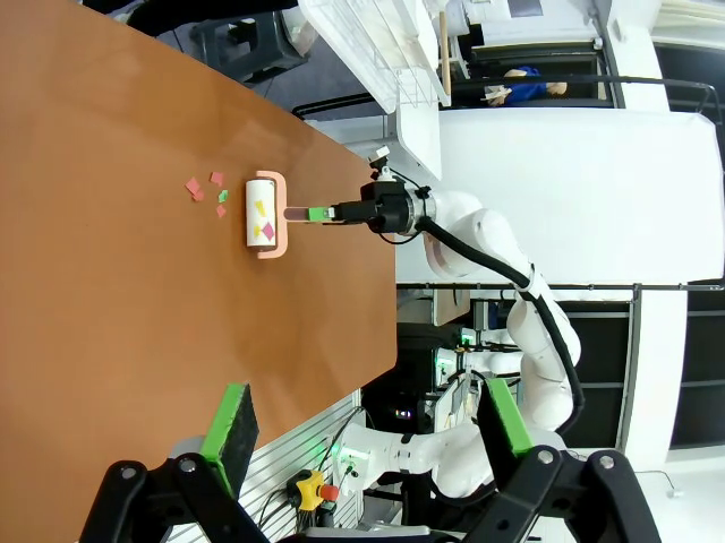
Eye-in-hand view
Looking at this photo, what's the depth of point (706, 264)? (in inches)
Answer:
Its depth is about 68.1 in.
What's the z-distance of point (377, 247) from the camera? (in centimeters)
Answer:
Approximately 111.9 cm.
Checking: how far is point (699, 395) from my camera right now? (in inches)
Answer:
101.9 in, roughly.
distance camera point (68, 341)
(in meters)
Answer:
Somewhere near 0.327 m.
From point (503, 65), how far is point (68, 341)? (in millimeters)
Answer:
It's about 3535 mm.
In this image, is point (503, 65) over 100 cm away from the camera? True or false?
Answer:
true
